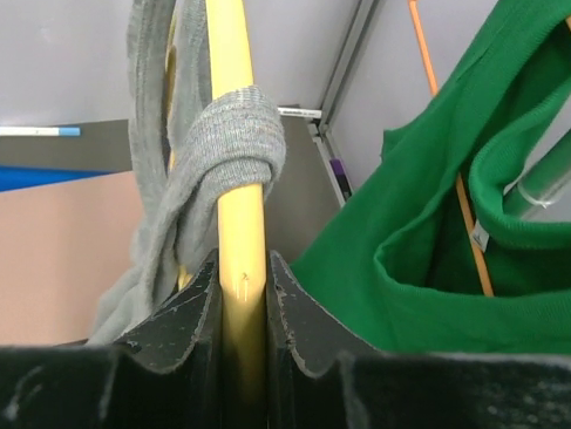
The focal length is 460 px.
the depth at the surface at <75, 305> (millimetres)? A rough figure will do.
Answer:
525 millimeters.
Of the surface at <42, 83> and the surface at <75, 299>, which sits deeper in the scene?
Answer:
The surface at <42, 83>.
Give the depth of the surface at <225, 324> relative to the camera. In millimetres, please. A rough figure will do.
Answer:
105 millimeters.
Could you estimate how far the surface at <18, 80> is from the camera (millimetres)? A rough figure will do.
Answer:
595 millimeters.
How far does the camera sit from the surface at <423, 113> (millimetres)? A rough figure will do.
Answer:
298 millimeters.
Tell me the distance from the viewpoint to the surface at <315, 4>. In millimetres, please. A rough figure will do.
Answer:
627 millimeters.
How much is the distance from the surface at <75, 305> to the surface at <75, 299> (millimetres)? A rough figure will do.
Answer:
8 millimeters.
